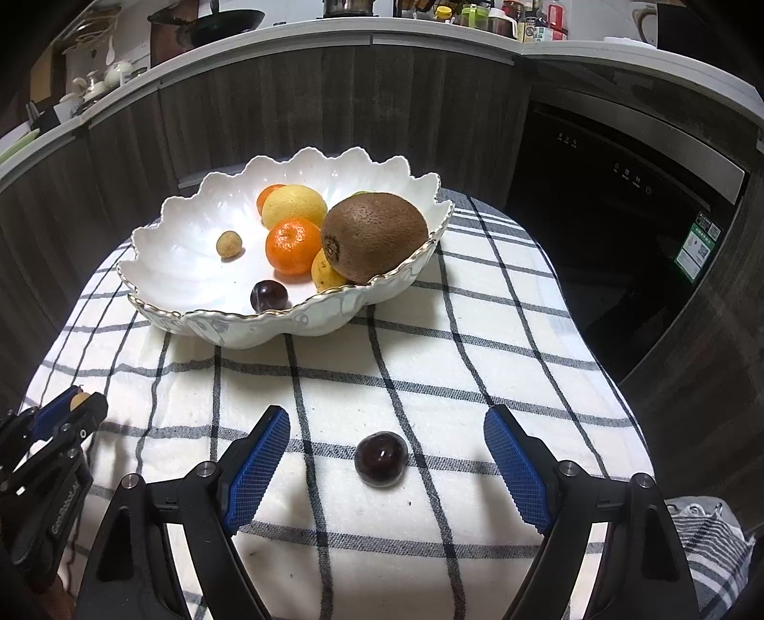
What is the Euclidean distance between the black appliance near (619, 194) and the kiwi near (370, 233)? From the black appliance near (619, 194) to the kiwi near (370, 233) it is 459 millimeters.
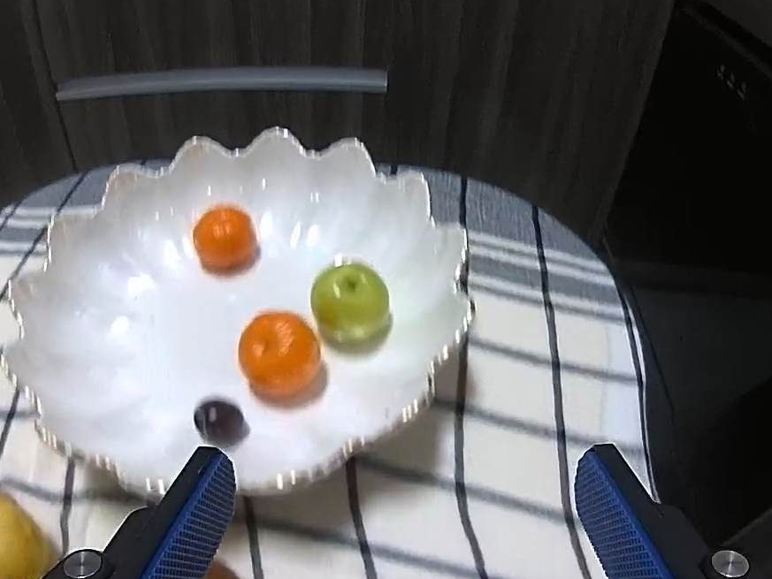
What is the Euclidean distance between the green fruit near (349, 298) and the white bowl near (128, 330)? From the green fruit near (349, 298) to the white bowl near (128, 330) it is 159 millimeters.
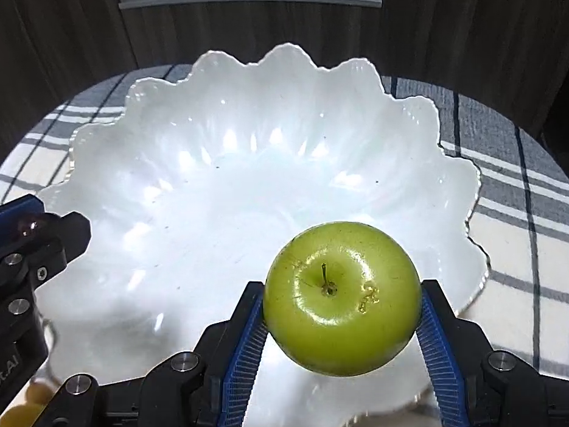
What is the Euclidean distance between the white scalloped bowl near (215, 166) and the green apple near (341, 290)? From the white scalloped bowl near (215, 166) to the green apple near (341, 290) it is 219 millimeters.
